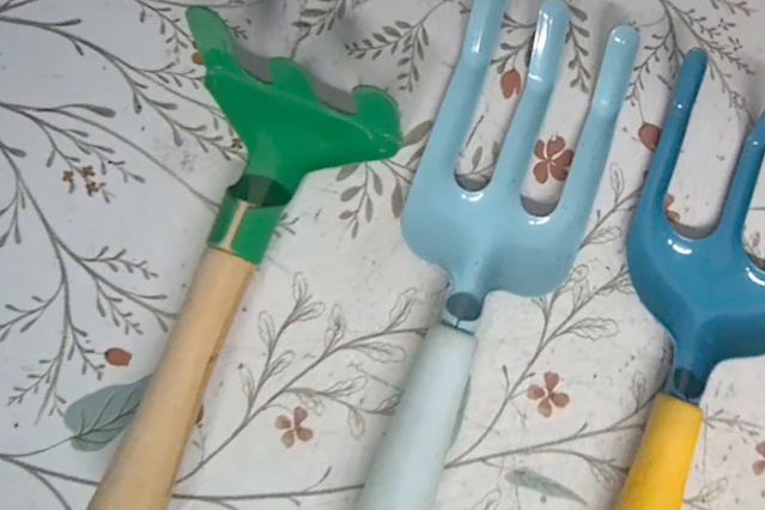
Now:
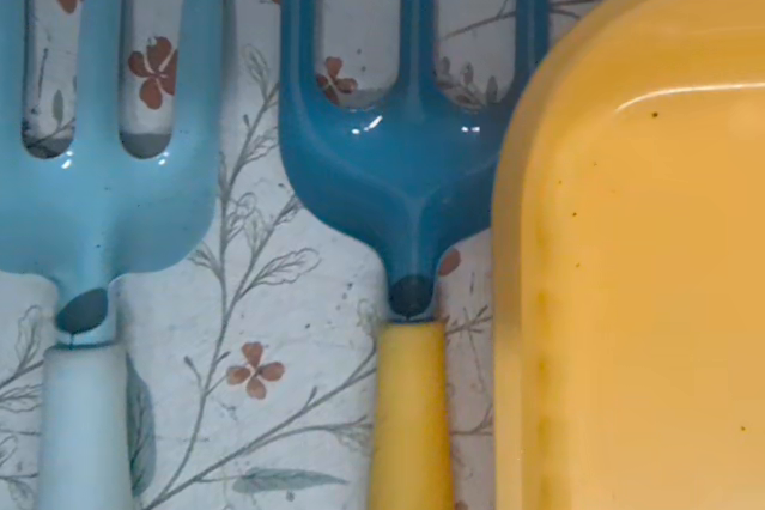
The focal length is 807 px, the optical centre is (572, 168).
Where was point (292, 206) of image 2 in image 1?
[612, 286]
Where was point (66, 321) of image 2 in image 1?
[452, 308]
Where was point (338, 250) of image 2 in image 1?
[633, 329]
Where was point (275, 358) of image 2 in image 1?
[565, 390]
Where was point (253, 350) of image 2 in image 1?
[551, 378]
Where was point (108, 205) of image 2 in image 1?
[492, 237]
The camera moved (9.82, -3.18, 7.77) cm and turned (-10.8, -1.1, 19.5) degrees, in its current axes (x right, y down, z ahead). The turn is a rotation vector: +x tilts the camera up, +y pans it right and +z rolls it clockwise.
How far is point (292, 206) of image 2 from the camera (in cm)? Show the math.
In image 1: (612, 286)
Lens distortion: small
Corrected for the turn = (612, 286) rotated by (10.8, 1.1, -19.5) degrees = (638, 113)
Shift in x = 638 - 292 = 346 px
Pixels from centre = 638 - 572 = 66 px
Depth = (focal length * move right - pixels from centre * move ahead) / shift = (807 * 9.82 - 66 * 7.77) / 346 = (7924.74 - 512.82) / 346 = 7411.92 / 346 = 21.4 cm
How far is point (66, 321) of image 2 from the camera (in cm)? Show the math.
In image 1: (452, 308)
Lens distortion: small, but non-square pixels can throw off triangulation
Depth ≈ 19.8 cm
